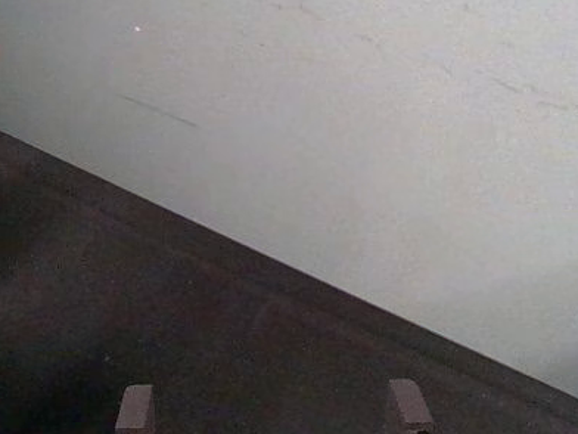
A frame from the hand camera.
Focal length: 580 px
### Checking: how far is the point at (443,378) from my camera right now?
0.384 meters

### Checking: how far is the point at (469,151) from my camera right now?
0.667 meters

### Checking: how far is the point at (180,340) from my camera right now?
0.327 meters

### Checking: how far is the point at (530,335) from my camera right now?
0.740 meters

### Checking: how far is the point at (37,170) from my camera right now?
0.404 meters

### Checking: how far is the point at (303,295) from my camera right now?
0.402 meters

